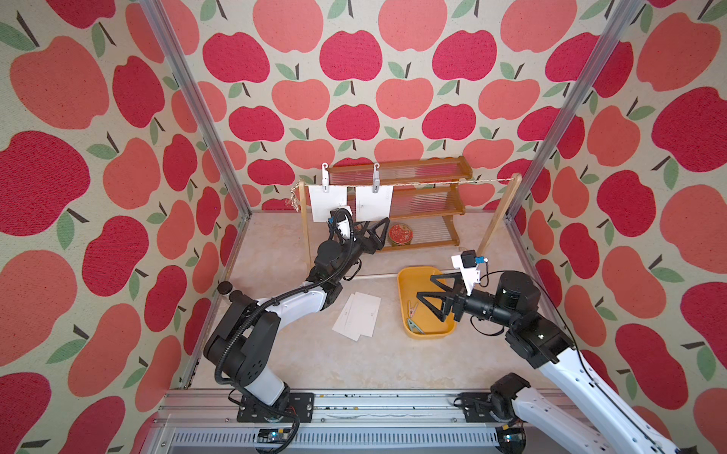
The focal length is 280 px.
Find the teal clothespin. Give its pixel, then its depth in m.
(411, 325), 0.890 m
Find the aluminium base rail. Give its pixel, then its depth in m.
(342, 417), 0.742 m
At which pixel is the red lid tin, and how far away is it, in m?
(399, 234), 1.102 m
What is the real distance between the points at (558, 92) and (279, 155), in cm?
97.1
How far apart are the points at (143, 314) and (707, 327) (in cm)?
123.8
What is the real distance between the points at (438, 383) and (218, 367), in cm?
61.4
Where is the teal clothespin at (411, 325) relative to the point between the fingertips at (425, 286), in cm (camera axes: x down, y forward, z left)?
16.5, 22.0, -0.6
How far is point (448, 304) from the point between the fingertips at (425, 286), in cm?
10.1
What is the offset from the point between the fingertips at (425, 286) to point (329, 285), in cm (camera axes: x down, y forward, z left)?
-0.1, 0.9, 23.3
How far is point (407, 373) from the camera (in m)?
0.816
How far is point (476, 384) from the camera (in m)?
0.795
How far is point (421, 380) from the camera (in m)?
0.805
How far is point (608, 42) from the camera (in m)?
0.750
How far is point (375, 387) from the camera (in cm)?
79.3
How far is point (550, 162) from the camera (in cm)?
100.9
